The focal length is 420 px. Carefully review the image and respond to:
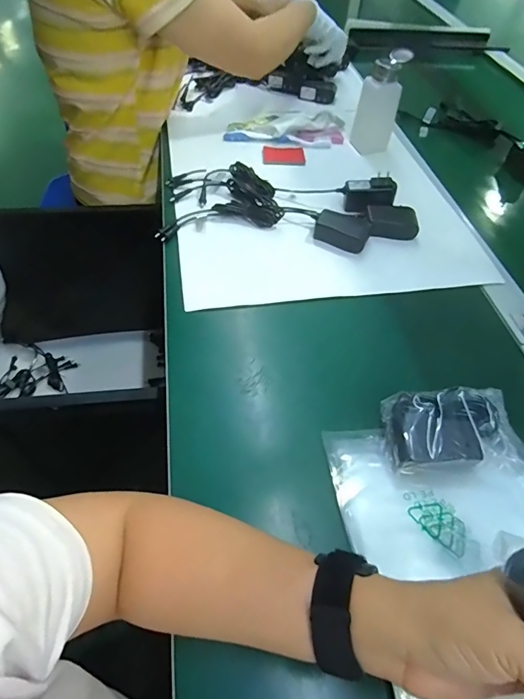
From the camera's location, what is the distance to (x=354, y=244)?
56.1cm

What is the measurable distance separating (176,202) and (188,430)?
34.6 centimetres

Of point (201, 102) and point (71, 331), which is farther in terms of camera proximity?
point (71, 331)

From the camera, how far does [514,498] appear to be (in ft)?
1.195

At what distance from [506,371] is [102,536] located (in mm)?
438

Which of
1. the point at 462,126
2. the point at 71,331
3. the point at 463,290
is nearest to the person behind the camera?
the point at 463,290

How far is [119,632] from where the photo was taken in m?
0.445

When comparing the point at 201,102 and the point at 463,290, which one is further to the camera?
the point at 201,102

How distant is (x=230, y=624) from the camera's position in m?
0.260

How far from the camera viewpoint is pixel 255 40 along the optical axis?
0.641 meters

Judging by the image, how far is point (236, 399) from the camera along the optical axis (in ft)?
1.591

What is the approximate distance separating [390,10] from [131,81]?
5.845 ft

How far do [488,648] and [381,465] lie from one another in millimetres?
192

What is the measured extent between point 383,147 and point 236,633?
0.764m

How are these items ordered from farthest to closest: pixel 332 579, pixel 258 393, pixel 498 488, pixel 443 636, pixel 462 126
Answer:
1. pixel 462 126
2. pixel 258 393
3. pixel 498 488
4. pixel 332 579
5. pixel 443 636

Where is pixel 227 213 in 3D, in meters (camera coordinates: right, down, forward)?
(-0.049, -0.191, 0.594)

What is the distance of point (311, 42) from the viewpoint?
2.913 feet

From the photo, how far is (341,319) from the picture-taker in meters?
0.508

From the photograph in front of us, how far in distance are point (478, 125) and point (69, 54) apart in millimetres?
744

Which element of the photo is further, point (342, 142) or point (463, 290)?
point (342, 142)

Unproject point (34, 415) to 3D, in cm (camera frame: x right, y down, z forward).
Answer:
(-28.4, 8.2, 52.6)

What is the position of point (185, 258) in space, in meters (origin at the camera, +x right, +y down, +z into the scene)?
(-0.106, -0.126, 0.585)

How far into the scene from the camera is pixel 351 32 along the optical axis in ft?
3.616
